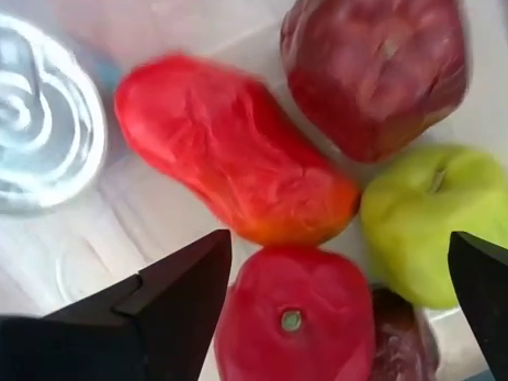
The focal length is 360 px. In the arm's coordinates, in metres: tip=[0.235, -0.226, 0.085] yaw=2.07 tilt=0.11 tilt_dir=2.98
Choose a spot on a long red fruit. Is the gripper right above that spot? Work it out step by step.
Long red fruit: at (229, 150)
Where the gripper would land: (325, 203)
Error right in the image ≈ -0.038 m
Error up in the image ≈ 0.023 m
Image right, in the arm's axes = (cos(yaw), sin(yaw)) = (cos(2.07), sin(2.07)) = (-0.479, 0.878)
Image up, in the arm's axes = (-sin(yaw), cos(yaw)) = (-0.878, -0.479)
Move = error right * image right + error up * image up = -0.038 * (-0.479, 0.878) + 0.023 * (-0.878, -0.479) = (-0.002, -0.044) m
New position = tip + move = (0.235, -0.226) + (-0.002, -0.044) = (0.233, -0.270) m
Length of the move = sqrt((-0.002)^2 + (-0.044)^2) = 0.044 m
Lined up (within 0.02 m)? 0.044 >= 0.02, so no
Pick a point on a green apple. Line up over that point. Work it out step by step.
Green apple: at (443, 215)
Where the gripper would land: (325, 203)
Error right in the image ≈ 0.046 m
Error up in the image ≈ -0.002 m
Image right, in the arm's axes = (cos(yaw), sin(yaw)) = (cos(2.07), sin(2.07)) = (-0.479, 0.878)
Image up, in the arm's axes = (-sin(yaw), cos(yaw)) = (-0.878, -0.479)
Move = error right * image right + error up * image up = 0.046 * (-0.479, 0.878) + (-0.002) * (-0.878, -0.479) = (-0.020, 0.041) m
New position = tip + move = (0.235, -0.226) + (-0.020, 0.041) = (0.215, -0.185) m
Length of the move = sqrt((-0.020)^2 + 0.041^2) = 0.046 m
Lined up already (within 0.02 m)? 0.046 >= 0.02, so no
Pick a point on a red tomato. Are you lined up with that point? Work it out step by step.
Red tomato: at (284, 322)
Where the gripper would land: (325, 203)
Error right in the image ≈ -0.018 m
Error up in the image ≈ -0.035 m
Image right, in the arm's axes = (cos(yaw), sin(yaw)) = (cos(2.07), sin(2.07)) = (-0.479, 0.878)
Image up, in the arm's axes = (-sin(yaw), cos(yaw)) = (-0.878, -0.479)
Move = error right * image right + error up * image up = -0.018 * (-0.479, 0.878) + (-0.035) * (-0.878, -0.479) = (0.039, 0.001) m
New position = tip + move = (0.235, -0.226) + (0.039, 0.001) = (0.274, -0.225) m
Length of the move = sqrt(0.039^2 + 0.001^2) = 0.039 m
Lined up (within 0.02 m)? 0.039 >= 0.02, so no
